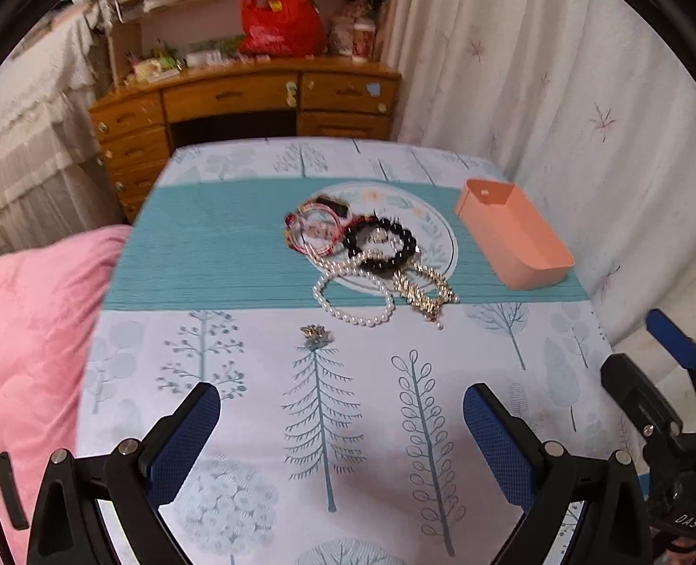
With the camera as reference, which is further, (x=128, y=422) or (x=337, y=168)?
(x=337, y=168)

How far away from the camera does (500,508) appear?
0.169m

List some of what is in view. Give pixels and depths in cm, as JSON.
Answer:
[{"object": "tablecloth", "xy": [246, 432], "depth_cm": 19.5}]

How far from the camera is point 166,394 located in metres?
0.200

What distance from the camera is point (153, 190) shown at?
36.9cm

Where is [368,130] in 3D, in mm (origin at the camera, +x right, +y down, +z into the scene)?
(80, -582, 993)

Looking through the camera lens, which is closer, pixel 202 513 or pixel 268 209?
pixel 202 513

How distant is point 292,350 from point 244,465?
107 millimetres

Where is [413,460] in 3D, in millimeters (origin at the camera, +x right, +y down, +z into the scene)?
(54, 142, 197)

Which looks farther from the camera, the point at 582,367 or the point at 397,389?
the point at 582,367

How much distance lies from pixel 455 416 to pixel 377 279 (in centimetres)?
15.8

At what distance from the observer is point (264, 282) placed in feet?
0.941

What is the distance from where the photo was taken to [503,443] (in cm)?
7.2

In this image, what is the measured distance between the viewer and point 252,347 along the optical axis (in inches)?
9.50

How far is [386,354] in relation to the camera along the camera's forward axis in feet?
0.835

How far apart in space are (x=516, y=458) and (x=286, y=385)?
0.194 meters

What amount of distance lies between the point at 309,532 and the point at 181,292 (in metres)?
0.253

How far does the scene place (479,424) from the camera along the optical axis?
9.1cm
